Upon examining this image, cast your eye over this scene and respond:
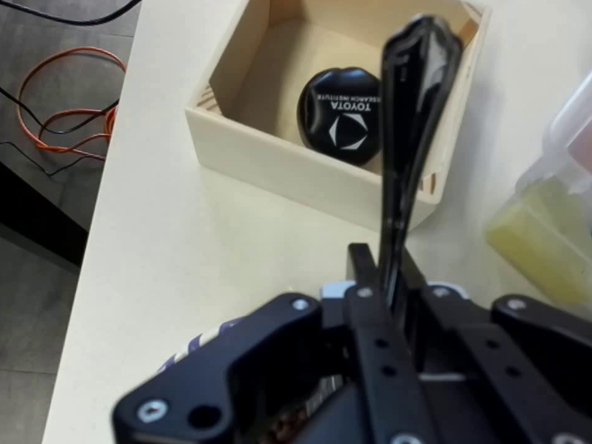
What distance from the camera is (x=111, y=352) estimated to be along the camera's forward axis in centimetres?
24.3

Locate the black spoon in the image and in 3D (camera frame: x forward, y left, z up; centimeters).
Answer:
[406,104], at (13.4, -3.2, 3.4)

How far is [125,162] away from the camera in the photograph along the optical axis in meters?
0.277

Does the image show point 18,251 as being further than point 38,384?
Yes

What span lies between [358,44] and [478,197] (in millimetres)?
132

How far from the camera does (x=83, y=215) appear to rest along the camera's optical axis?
1.130m

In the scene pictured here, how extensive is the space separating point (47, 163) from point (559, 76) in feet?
3.823

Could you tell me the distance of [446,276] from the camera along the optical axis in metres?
0.273

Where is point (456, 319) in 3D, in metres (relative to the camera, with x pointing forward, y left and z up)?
(0.112, -0.040, -0.024)

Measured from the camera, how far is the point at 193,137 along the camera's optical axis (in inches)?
9.65

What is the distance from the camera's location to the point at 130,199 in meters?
0.270

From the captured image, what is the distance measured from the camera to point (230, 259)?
26.4 centimetres

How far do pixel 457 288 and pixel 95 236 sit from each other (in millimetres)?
208

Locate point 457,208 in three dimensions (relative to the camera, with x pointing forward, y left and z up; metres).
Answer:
(0.287, -0.102, 0.008)

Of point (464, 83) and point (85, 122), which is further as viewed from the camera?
point (85, 122)

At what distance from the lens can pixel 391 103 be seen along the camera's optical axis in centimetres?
13.6

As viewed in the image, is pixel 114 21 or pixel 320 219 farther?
pixel 114 21

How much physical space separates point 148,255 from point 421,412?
0.701ft
